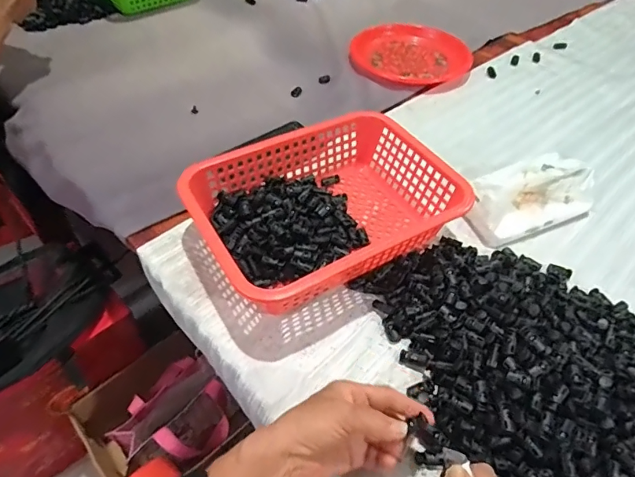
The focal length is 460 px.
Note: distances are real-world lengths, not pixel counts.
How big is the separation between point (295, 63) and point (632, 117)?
0.585 m

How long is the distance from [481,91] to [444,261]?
0.424m

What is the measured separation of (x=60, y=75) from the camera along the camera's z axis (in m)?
0.756

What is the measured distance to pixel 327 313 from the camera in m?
0.503

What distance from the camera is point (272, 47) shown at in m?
0.855

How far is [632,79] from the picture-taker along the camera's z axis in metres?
0.863

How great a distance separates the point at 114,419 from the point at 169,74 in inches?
23.61

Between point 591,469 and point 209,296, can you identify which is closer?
point 591,469

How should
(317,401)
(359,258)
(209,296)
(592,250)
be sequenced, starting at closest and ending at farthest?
(317,401), (359,258), (209,296), (592,250)

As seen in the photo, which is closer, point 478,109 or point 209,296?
point 209,296

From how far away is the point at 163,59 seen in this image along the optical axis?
80.0 cm

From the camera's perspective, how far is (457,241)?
0.572 m

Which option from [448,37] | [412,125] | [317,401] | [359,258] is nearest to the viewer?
[317,401]

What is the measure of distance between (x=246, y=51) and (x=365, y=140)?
347 mm

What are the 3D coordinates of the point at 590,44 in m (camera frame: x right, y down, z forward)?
(0.563, -0.398, 0.944)

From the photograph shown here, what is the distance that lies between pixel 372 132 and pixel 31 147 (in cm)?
50.4

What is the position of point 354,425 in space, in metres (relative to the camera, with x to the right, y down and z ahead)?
(0.029, 0.143, 0.351)

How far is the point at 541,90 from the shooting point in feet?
2.660

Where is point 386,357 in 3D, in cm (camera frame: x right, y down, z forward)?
(7.1, 12.2, 47.2)

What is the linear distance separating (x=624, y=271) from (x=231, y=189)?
489 millimetres

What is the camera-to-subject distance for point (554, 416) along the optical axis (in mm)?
401

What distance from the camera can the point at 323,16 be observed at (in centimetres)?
95.8

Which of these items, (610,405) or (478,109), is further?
(478,109)
